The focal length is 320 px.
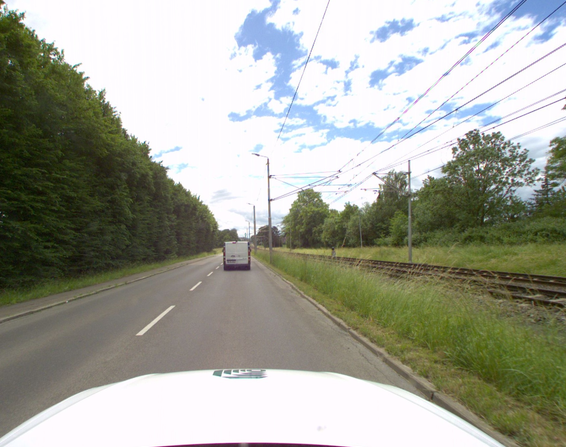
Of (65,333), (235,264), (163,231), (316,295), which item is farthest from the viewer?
(163,231)

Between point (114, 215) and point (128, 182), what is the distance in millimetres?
4653

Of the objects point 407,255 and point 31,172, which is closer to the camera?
point 31,172

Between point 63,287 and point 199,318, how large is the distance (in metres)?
9.17

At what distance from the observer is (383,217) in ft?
197

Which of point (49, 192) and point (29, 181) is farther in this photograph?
point (49, 192)

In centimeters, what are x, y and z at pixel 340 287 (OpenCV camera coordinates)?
(138, 159, 833)

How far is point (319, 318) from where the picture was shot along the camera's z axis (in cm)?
694

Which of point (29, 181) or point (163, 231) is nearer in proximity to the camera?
point (29, 181)

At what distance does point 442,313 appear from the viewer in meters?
4.38

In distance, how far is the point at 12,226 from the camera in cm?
1111

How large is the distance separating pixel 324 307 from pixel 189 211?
5412cm

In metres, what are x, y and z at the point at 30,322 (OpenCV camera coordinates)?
(-5.69, 2.19, 6.39)

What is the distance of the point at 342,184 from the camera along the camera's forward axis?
26873 millimetres

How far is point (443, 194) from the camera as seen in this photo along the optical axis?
145 feet

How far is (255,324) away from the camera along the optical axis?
20.3 ft

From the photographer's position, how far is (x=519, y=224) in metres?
37.1

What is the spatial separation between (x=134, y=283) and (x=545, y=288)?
15.0 metres

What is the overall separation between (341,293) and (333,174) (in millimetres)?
19465

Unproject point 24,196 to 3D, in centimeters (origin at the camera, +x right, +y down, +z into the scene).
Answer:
(-1036, -109, 1169)

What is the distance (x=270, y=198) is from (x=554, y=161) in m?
25.1

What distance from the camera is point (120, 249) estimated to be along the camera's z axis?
82.8 feet

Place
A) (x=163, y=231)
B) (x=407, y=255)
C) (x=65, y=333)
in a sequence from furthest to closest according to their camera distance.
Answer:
(x=163, y=231) > (x=407, y=255) > (x=65, y=333)
